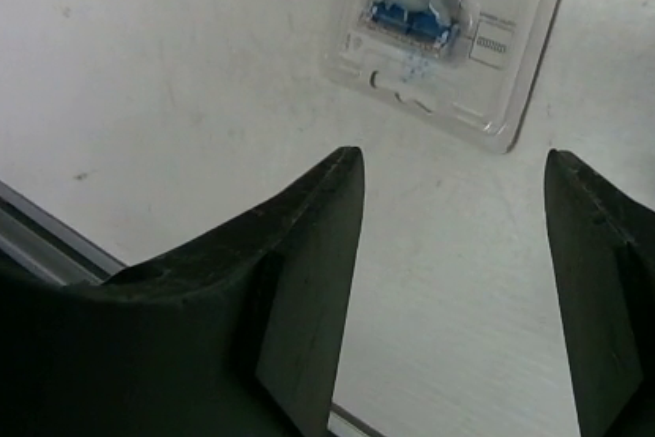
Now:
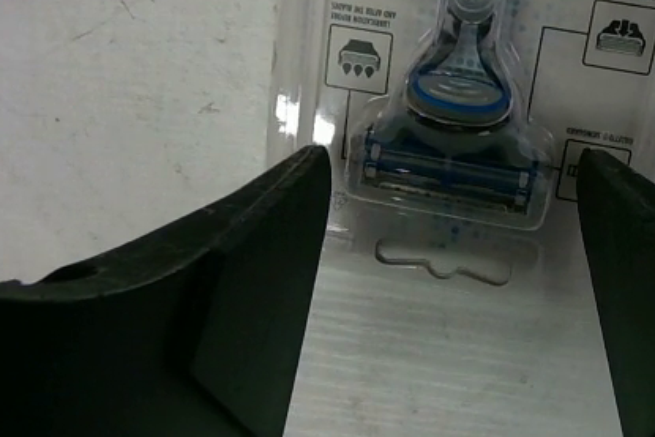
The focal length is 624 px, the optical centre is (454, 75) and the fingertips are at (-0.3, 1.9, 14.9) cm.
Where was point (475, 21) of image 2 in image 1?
out of view
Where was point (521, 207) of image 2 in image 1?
[438, 49]
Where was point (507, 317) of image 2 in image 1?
[433, 136]
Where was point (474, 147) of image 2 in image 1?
[417, 7]
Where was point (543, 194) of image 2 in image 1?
[455, 48]
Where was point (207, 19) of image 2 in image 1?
out of view
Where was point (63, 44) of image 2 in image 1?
out of view
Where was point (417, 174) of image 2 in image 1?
[390, 22]
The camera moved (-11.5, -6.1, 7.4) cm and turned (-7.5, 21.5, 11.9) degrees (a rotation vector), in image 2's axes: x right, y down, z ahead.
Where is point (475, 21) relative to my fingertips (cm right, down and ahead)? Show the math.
Same point in image 1: out of view, so can't triangulate
Depth by eye ≈ 13.4 cm
Right of the camera = (x - centre x) · depth / focal length = (475 - 454) · 13.4 / 624 = 0.5 cm
Down from the camera = (y - centre y) · depth / focal length = (21 - 75) · 13.4 / 624 = -1.2 cm
From the fingertips = (right, down, depth) - fingertips = (0.5, -1.2, 13.4) - (-0.3, 1.9, 14.9) = (0.8, -3.1, -1.5) cm
Between the fingers? no
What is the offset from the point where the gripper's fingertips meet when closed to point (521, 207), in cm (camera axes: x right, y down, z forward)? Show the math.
Same point in image 1: (438, 49)
Lens distortion: small
Corrected for the turn = (438, 49) rotated by (7.5, -21.5, -11.9) degrees = (174, -10)
Parallax in x = 174 - 521 = -347 px
Pixels from centre = 174 - 454 = -280 px
Depth = (focal length · move right - pixels from centre · move ahead) / parallax = (624 · (-11.5) - (-280) · 7.4) / (-347) = (-7176 - (-2072)) / (-347) = -5104 / (-347) = 14.7 cm
Right of the camera = (x - centre x) · depth / focal length = (521 - 454) · 14.7 / 624 = 1.6 cm
Down from the camera = (y - centre y) · depth / focal length = (207 - 75) · 14.7 / 624 = 3.1 cm
From the fingertips = (right, down, depth) - fingertips = (1.6, 3.1, 14.7) - (-0.3, 1.9, 14.9) = (1.9, 1.2, -0.2) cm
Between the fingers? yes
